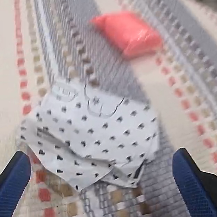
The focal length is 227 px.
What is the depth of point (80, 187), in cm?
13.1
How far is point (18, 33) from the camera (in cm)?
21.4
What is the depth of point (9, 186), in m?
0.083
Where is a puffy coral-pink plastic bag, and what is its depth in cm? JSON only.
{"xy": [127, 32], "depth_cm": 20.3}
